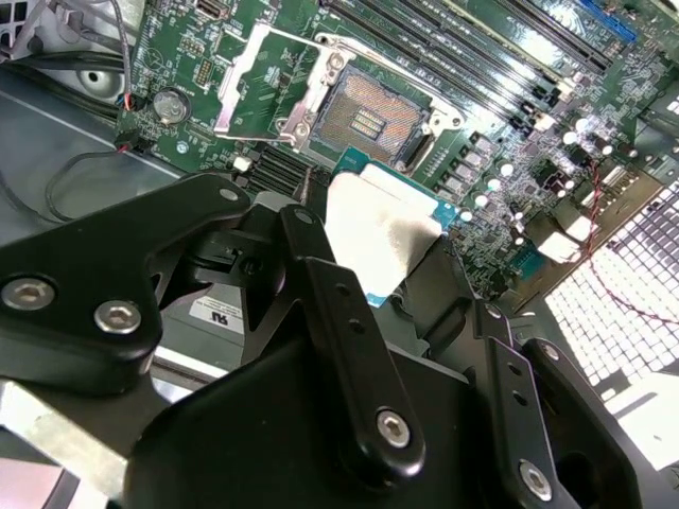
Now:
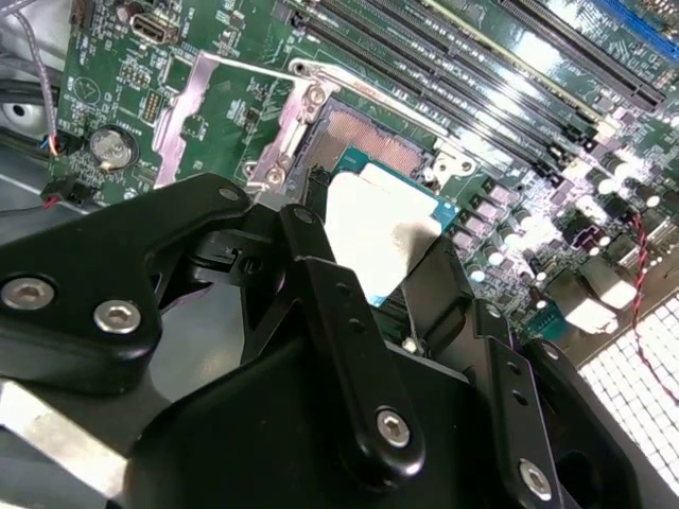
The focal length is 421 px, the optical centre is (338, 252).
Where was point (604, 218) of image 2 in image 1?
[570, 167]
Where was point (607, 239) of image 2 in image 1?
[571, 182]
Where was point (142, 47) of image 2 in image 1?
[199, 23]
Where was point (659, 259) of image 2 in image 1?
[614, 199]
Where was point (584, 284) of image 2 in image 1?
[554, 224]
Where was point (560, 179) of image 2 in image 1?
[530, 130]
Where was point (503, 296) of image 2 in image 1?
[488, 236]
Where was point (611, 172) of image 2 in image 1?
[573, 126]
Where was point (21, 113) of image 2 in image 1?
[95, 79]
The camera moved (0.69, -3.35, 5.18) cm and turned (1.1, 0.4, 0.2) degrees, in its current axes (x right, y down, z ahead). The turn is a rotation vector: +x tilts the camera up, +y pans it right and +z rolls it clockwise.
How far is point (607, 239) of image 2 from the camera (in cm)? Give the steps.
Match in image 1: (571, 182)
Lens distortion: small
Corrected for the turn = (571, 182) rotated by (-1.1, -0.4, -0.2) degrees = (566, 190)
Parallax in y = 190 - 239 = -49 px
Pixels from centre = 190 - 252 = -62 px
Depth = (focal length * move down - pixels from centre * move ahead) / parallax = (421 * (-3.35) - (-62) * 5.18) / (-49) = (-1410.35 - (-321.16)) / (-49) = -1089.19 / (-49) = 22.2 cm
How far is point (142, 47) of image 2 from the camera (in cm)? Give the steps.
Match in image 1: (199, 23)
Lens distortion: small
Corrected for the turn = (199, 23) rotated by (-1.1, -0.4, -0.2) degrees = (196, 33)
Parallax in x = 196 - 142 = 54 px
Pixels from centre = 196 - 338 = -142 px
Depth = (focal length * move right - pixels from centre * move ahead) / parallax = (421 * 0.69 - (-142) * 5.18) / 54 = (290.49 - (-735.56)) / 54 = 1026.05 / 54 = 19.0 cm
